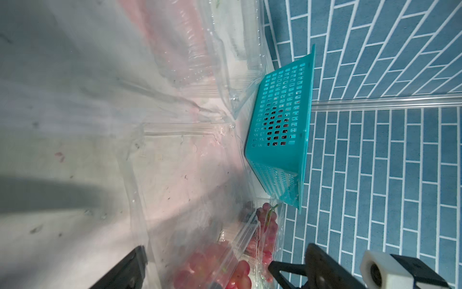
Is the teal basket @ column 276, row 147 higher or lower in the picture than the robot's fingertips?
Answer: higher
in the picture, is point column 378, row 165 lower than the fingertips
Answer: no
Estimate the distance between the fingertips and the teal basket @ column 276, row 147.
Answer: 0.200 meters
